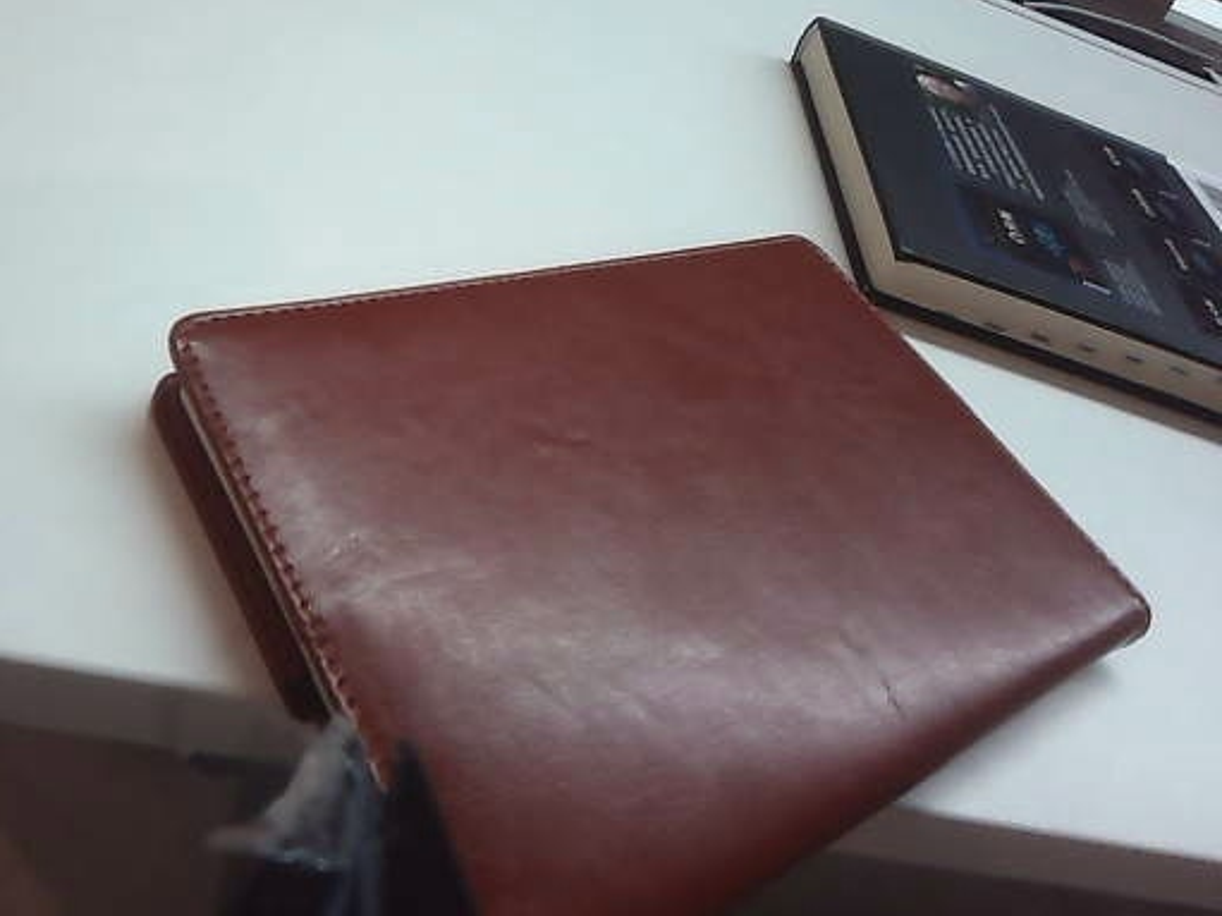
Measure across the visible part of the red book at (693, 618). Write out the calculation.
Real span ≈ 14.8 cm
Edges: (468, 282), (839, 836)
Span in the image = √((839 − 468)² + (836 − 282)²) = 667 px
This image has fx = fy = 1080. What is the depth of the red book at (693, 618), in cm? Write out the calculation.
Depth = focal length × real span ÷ span in the image = 1080 × 14.8 ÷ 667 = 24.0 cm
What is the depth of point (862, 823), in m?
0.222
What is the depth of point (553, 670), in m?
0.207
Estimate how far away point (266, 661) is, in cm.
20.9
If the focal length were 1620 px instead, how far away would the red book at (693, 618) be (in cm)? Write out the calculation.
Depth = focal length × real span ÷ span in the image = 1620 × 14.8 ÷ 667 = 35.9 cm
